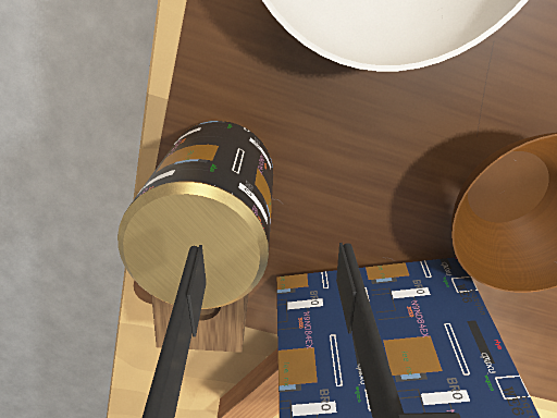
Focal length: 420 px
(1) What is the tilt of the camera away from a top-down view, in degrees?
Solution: approx. 28 deg
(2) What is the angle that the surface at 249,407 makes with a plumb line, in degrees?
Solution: approx. 90 deg
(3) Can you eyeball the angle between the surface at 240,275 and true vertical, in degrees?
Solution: approx. 90 deg
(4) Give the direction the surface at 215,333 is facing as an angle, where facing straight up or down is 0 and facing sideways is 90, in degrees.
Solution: approx. 0 deg
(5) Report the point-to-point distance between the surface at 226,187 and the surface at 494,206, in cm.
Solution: approx. 21 cm
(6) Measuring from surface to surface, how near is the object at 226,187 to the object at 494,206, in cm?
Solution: approx. 11 cm
